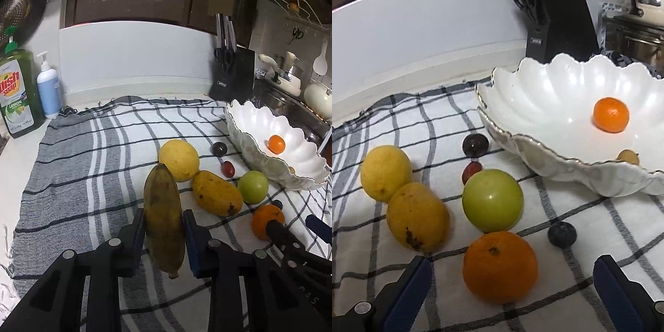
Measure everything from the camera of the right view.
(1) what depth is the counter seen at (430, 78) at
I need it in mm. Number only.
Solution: 507
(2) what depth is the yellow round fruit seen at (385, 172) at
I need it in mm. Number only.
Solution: 205
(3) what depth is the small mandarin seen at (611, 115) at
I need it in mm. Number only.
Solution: 255
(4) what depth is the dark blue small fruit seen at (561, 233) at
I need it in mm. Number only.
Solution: 166
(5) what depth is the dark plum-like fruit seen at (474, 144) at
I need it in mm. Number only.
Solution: 262
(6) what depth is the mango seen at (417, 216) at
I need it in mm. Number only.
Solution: 164
